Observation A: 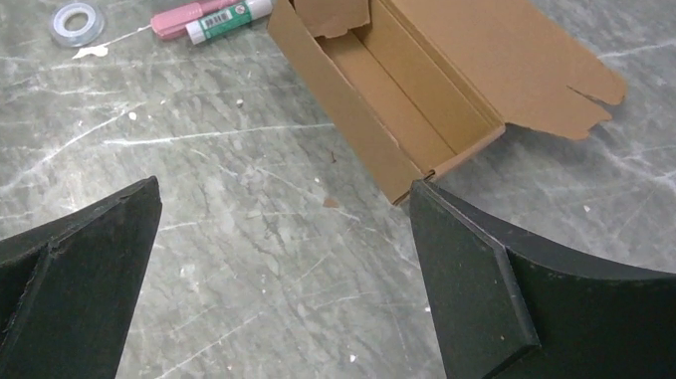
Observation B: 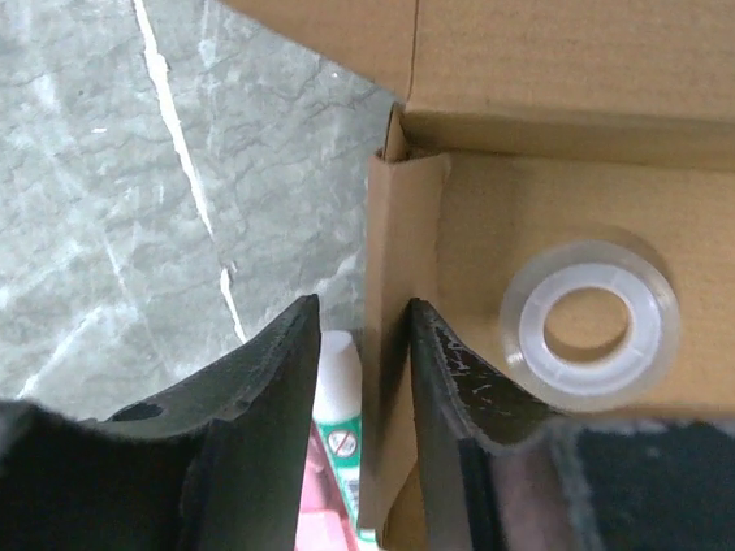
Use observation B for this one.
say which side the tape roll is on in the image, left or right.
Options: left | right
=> right
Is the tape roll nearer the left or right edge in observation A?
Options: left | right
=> left
